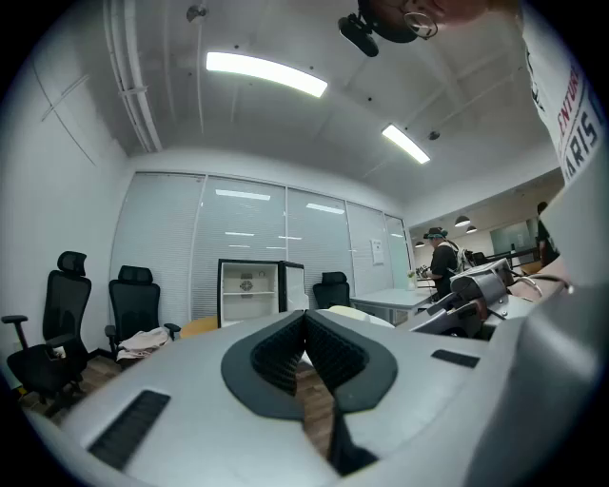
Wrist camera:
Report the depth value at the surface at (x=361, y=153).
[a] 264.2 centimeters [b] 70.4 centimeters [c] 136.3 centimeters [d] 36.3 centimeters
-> a
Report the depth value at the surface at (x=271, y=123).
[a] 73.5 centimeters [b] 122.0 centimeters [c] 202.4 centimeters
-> c
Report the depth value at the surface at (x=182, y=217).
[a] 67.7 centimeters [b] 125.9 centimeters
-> b
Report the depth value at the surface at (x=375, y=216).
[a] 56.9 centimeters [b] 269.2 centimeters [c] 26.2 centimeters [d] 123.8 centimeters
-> b
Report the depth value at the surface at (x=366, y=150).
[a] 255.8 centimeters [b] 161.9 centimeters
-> a
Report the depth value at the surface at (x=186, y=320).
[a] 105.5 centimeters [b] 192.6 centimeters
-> a
